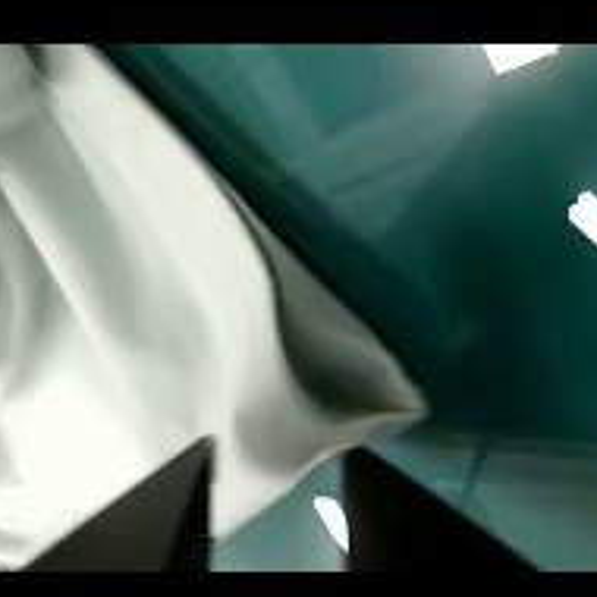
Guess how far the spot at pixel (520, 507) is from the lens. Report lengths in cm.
15.1 cm
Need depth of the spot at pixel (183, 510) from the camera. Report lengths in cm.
12.1 cm
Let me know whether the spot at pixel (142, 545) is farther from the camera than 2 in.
yes
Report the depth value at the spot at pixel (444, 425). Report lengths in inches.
5.8 in
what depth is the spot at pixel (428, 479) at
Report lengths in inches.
6.2 in
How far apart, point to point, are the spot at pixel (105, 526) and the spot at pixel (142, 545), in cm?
0.9 cm
